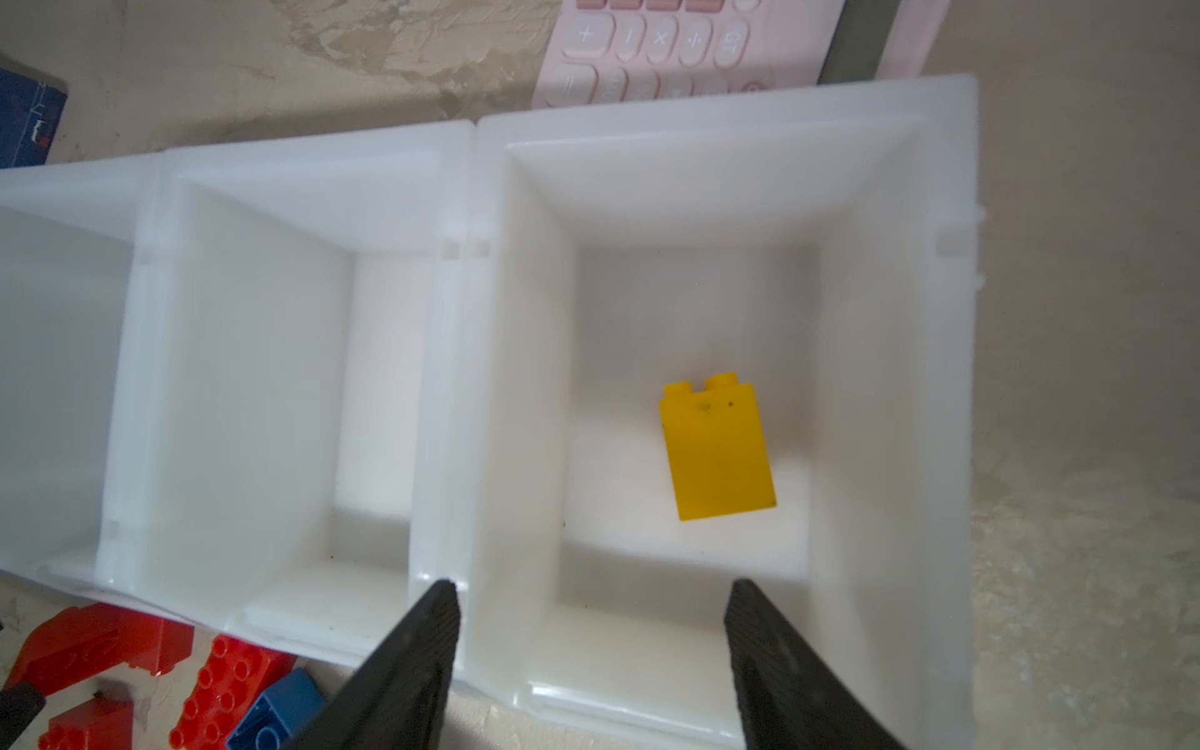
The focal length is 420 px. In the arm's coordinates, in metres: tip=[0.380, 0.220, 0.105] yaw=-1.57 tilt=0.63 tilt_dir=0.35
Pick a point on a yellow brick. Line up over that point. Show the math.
Yellow brick: at (717, 452)
Going straight down, the gripper lands at: (639, 524)
Error right in the image ≈ 0.031 m
Error up in the image ≈ 0.030 m
Image right, in the arm's axes = (cos(yaw), sin(yaw)) = (cos(-1.57), sin(-1.57)) = (0.001, -1.000)
Image up, in the arm's axes = (-sin(yaw), cos(yaw)) = (1.000, 0.001)
Move = error right × image right + error up × image up = 0.031 × (0.001, -1.000) + 0.030 × (1.000, 0.001) = (0.030, -0.031) m
Target = tip + move = (0.380, 0.220) + (0.030, -0.031) = (0.410, 0.189) m
Distance to move = √(0.030² + (-0.031)²) = 0.043 m
Lined up before moving (within 0.02 m)? 0.043 ≥ 0.02, so no
